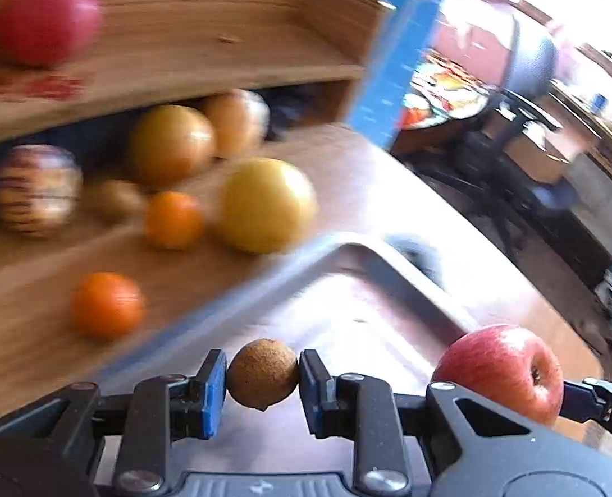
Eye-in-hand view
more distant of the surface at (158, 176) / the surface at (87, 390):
The surface at (158, 176)
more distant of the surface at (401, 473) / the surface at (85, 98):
The surface at (85, 98)
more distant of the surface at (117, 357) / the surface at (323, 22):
The surface at (323, 22)
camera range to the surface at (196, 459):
16.3 centimetres
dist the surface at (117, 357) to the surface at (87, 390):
9.2 centimetres
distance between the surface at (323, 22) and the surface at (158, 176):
25.8 centimetres
